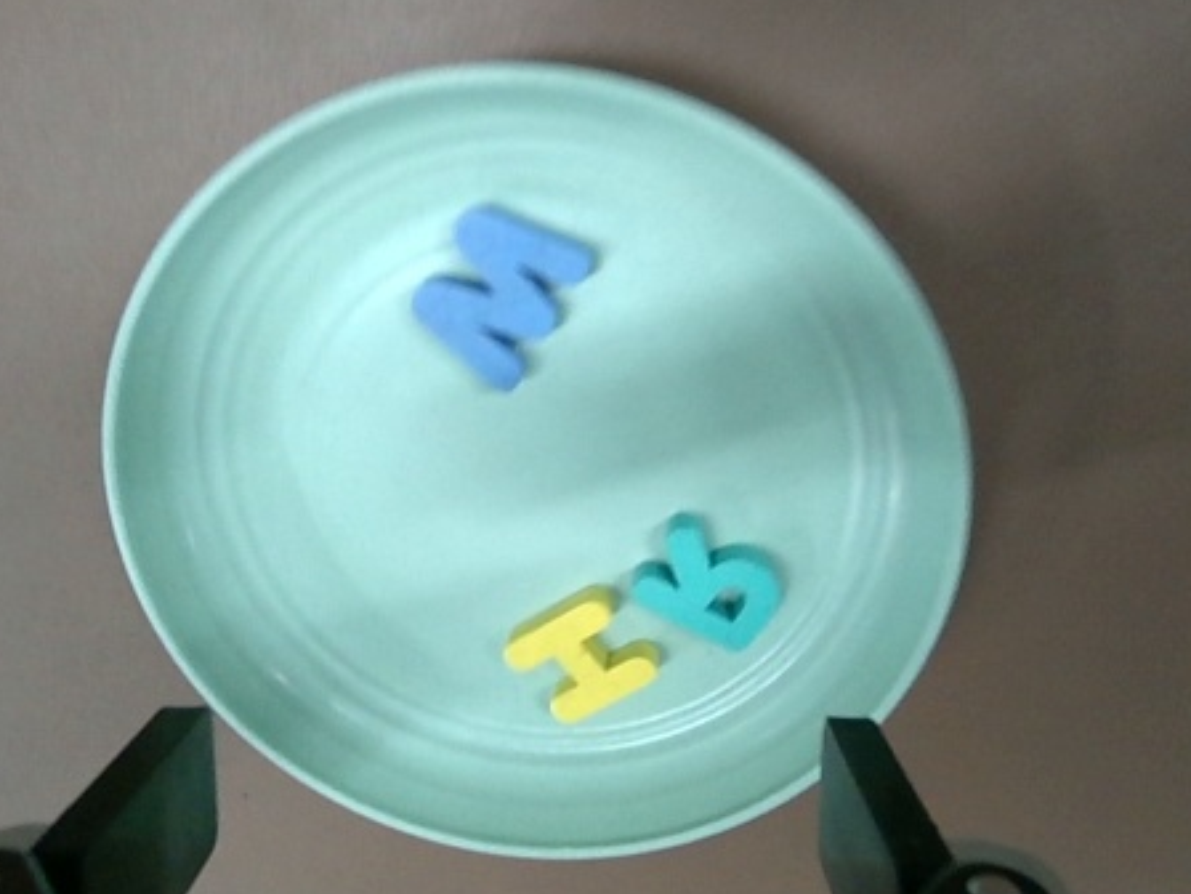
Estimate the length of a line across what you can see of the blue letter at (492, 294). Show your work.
Physical size ≈ 3.6 cm
Opposite edges: (455, 351), (539, 225)
Size in pixels = √((539 - 455)² + (351 - 225)²) = 151 px
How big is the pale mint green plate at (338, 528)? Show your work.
Physical size ≈ 19.6 cm
Opposite edges: (132, 300), (942, 624)
Size in pixels = √((942 - 132)² + (624 - 300)²) = 872 px
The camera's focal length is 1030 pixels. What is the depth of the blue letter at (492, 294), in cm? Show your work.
Depth = focal length · physical size / size in pixels = 1030 · 3.6 / 151 = 24.6 cm
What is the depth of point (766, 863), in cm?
29.6
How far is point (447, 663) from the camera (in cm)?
27.8
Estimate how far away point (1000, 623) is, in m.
0.263
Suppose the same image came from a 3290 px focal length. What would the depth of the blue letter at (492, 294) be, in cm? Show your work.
Depth = focal length · physical size / size in pixels = 3290 · 3.6 / 151 = 78.4 cm
